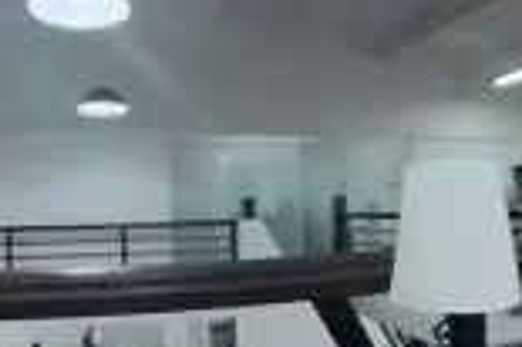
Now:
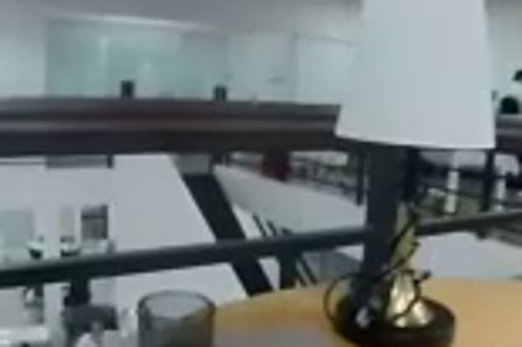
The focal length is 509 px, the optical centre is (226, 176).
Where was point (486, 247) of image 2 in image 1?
out of view
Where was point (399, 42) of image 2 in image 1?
[426, 229]
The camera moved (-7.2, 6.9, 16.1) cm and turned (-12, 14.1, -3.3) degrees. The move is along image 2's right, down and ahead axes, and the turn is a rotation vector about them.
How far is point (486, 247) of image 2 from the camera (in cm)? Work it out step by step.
Match in image 1: out of view, so can't triangulate
Depth ≈ 342.7 cm
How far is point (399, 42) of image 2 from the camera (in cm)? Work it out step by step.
Match in image 1: (426, 229)
Lens distortion: too large to triangulate
Depth ≈ 44.3 cm
